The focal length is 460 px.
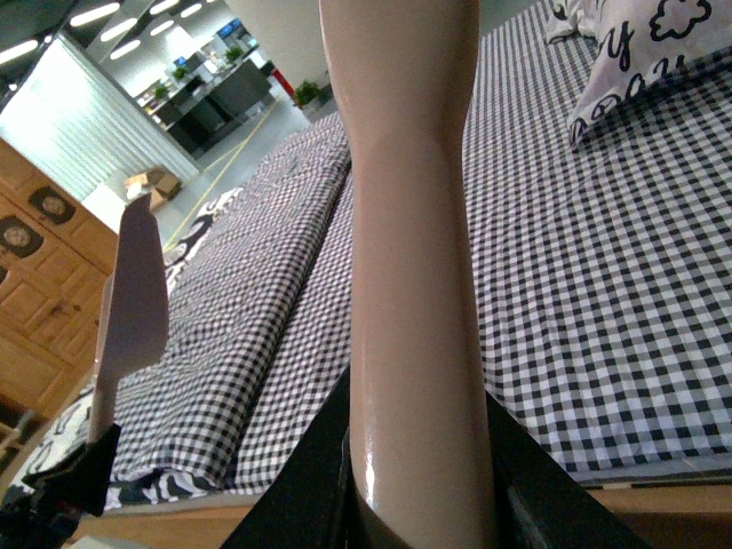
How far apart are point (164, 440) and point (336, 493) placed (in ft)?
2.699

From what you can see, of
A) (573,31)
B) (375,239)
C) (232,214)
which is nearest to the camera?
(375,239)

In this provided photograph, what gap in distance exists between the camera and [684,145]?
64.8 centimetres

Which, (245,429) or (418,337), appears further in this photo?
(245,429)

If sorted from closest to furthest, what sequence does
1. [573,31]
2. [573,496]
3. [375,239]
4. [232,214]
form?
1. [573,496]
2. [375,239]
3. [573,31]
4. [232,214]

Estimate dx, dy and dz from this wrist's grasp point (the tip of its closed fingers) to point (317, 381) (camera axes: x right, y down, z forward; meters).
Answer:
(-0.093, 0.153, 0.689)

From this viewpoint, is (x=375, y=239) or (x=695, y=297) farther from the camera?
(x=695, y=297)

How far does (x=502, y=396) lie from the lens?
544mm

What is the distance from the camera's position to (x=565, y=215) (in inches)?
27.43

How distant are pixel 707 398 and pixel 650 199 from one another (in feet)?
1.006

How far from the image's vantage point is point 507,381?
1.818 ft

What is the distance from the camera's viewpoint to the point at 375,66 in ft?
0.321

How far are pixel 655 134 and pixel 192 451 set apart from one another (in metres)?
0.887

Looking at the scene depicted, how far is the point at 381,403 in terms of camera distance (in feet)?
0.237

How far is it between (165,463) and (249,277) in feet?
1.572

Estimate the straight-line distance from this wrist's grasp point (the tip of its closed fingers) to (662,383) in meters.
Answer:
0.456

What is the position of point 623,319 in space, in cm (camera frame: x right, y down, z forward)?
(29.4, 4.5, 51.6)

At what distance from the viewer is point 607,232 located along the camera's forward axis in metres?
0.622

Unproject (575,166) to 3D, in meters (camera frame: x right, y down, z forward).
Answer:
(0.354, -0.192, 0.765)

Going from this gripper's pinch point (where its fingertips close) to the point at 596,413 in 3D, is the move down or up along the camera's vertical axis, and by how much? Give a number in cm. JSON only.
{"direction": "down", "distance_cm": 11.5}

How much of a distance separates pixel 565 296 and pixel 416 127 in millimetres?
557

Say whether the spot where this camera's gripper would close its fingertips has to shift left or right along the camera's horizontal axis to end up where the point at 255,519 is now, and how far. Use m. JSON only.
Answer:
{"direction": "left", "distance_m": 0.022}

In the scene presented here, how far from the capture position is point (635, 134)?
73.1 centimetres

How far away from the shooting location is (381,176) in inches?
3.54

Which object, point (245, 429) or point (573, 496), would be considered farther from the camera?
point (245, 429)

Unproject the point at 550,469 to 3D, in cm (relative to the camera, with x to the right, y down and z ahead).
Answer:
(2.8, 2.8, 6.8)
